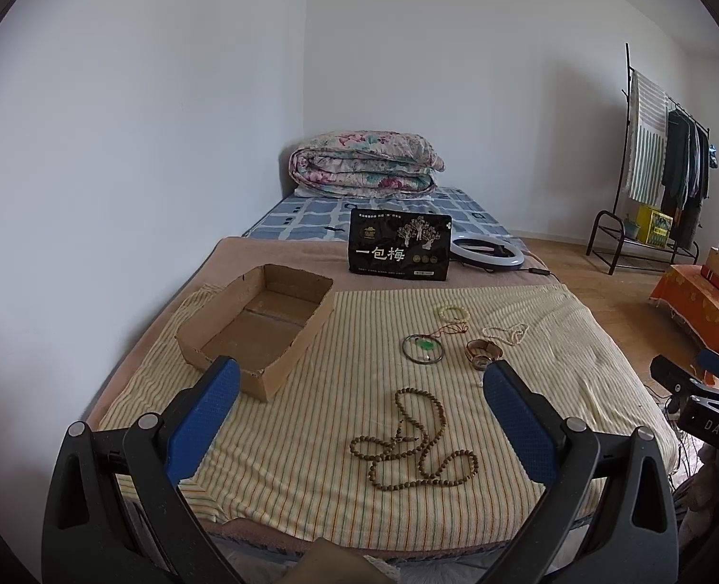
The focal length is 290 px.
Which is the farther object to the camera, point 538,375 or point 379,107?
point 379,107

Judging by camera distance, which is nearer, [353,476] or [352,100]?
[353,476]

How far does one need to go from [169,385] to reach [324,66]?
6.102 ft

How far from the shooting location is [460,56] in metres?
1.339

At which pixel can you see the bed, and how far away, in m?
(310,453), 0.314 m

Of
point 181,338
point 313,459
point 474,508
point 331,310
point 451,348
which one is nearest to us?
point 474,508

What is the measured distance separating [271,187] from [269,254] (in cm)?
60.5

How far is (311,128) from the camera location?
163.5 cm

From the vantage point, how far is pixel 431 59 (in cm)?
137.0

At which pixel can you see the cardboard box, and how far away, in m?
[258,324], 0.504 m

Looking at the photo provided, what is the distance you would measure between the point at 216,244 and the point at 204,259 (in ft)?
0.254

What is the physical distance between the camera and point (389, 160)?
128.1cm

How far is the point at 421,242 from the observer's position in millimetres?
660

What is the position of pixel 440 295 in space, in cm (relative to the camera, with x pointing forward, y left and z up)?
(61.9, -17.5, -0.9)

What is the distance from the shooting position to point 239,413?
1.160 feet

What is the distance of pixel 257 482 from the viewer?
272mm

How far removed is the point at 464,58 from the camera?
4.398ft

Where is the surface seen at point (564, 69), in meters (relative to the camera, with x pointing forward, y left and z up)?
(1.253, -1.489, 1.567)

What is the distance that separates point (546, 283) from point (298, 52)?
66.63 inches
